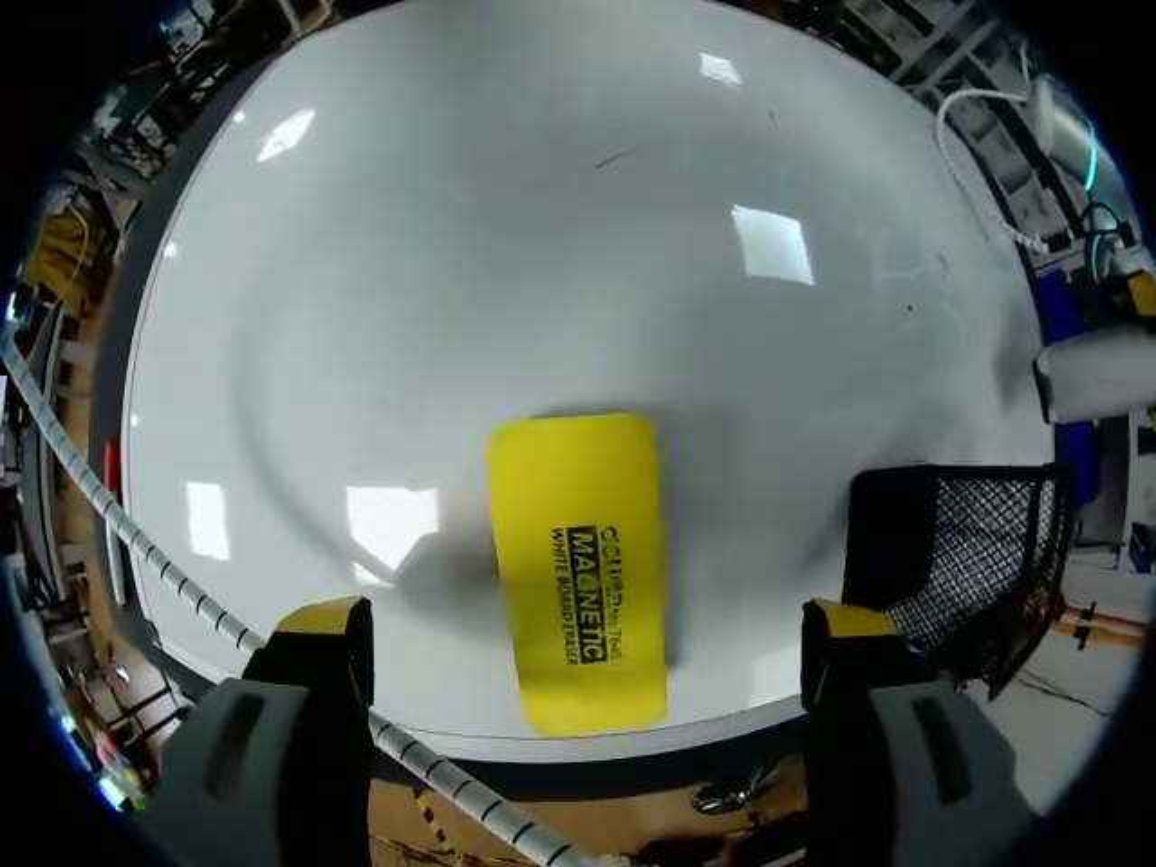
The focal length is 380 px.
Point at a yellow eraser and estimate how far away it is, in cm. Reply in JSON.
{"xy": [575, 519], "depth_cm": 10.7}
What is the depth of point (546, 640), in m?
0.10
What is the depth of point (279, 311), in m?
0.12
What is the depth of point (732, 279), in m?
0.14
